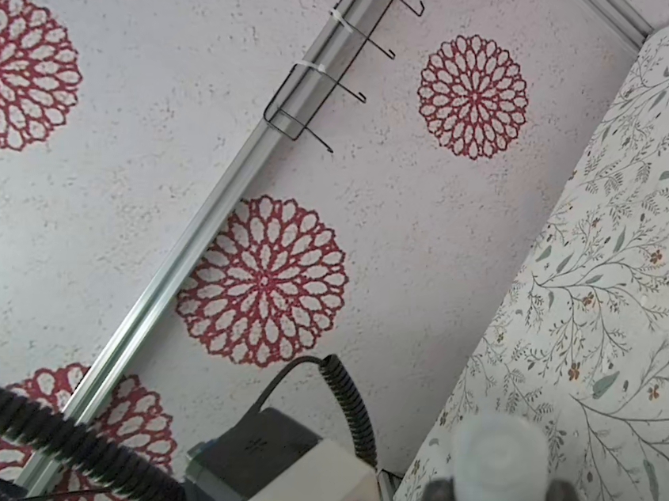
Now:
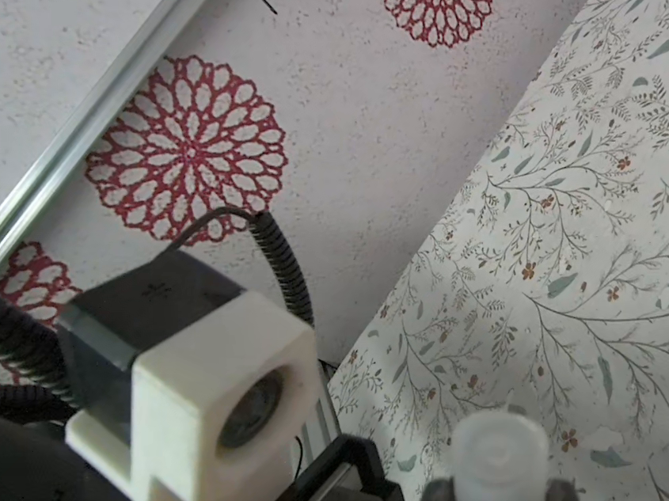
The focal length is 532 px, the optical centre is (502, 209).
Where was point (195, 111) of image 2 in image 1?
[267, 244]
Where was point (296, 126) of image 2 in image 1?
[355, 246]
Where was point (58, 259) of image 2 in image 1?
[152, 389]
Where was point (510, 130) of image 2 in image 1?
[551, 229]
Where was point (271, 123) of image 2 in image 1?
[332, 246]
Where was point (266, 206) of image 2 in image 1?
[330, 326]
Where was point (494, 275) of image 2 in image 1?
[542, 376]
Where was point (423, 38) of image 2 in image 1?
[464, 153]
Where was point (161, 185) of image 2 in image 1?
[239, 313]
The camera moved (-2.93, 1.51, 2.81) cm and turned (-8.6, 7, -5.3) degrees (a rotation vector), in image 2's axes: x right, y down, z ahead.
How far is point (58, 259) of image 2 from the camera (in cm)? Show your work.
Same point in image 1: (152, 389)
Lens distortion: small, but non-square pixels can throw off triangulation
Depth ≈ 58.6 cm
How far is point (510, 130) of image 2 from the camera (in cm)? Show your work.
Same point in image 1: (551, 229)
Lens distortion: small
With the camera's turn undone = (551, 229) rotated by (8.6, -7, 5.3) degrees = (488, 150)
Disparity in x = 488 - 510 = -22 px
Pixels from centre = 488 - 502 = -14 px
Depth = (focal length × move right - pixels from centre × move ahead) / disparity = (532 × (-2.93) - (-14) × 2.81) / (-22) = (-1558.76 - (-39.34)) / (-22) = -1519.42 / (-22) = 69.1 cm
